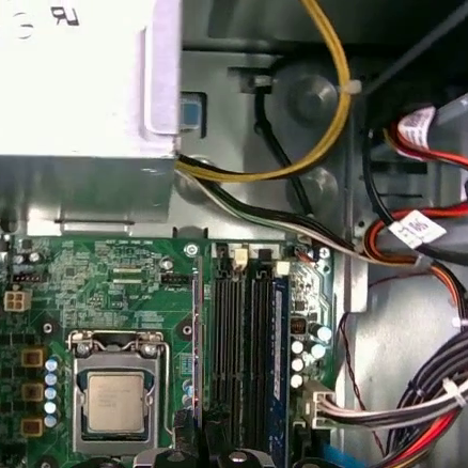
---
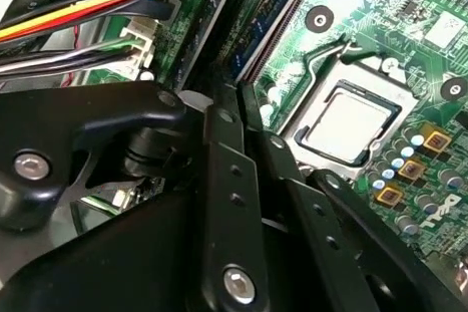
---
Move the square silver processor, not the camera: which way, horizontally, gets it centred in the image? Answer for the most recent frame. left
